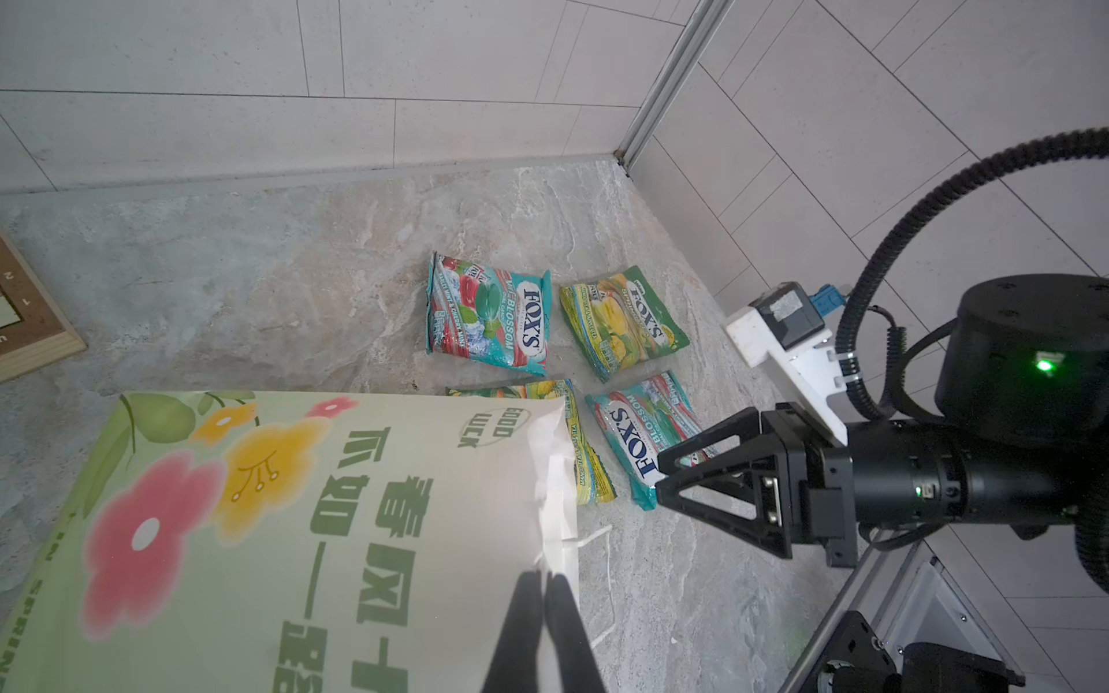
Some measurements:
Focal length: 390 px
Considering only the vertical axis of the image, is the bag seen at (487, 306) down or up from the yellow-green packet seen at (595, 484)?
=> Up.
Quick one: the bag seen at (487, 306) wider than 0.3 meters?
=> Nope.
